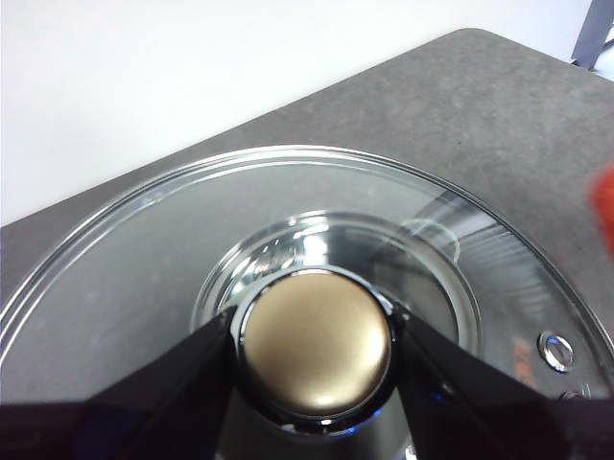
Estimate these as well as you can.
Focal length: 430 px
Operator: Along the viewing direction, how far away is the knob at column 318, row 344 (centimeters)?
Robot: 10.2 cm
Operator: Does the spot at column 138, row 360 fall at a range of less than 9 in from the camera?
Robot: yep
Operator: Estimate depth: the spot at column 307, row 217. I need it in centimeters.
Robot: 20.6 cm
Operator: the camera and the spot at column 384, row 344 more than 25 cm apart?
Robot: nope
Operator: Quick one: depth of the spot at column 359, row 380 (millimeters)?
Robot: 97 mm
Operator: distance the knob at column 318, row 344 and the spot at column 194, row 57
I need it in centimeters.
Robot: 68.7 cm
